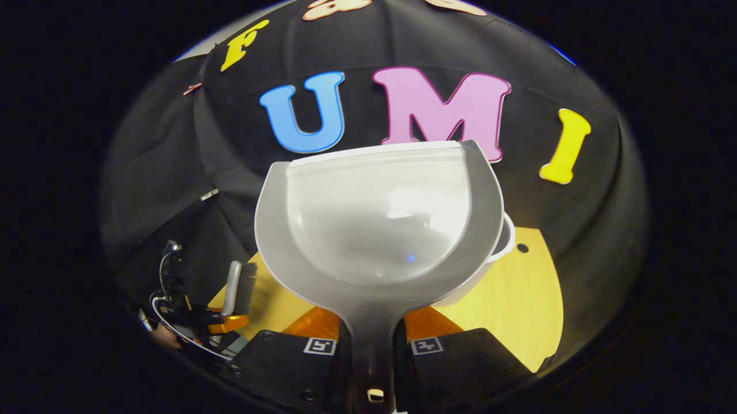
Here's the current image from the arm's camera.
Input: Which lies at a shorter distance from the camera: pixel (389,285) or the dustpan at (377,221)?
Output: pixel (389,285)
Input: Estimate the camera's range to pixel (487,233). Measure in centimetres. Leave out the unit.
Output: 10.6
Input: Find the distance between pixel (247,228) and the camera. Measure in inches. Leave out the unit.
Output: 31.3
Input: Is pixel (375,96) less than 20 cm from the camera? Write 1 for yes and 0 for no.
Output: 0
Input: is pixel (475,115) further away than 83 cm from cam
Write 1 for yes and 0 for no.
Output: 0
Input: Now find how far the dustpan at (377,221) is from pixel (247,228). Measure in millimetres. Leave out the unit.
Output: 906
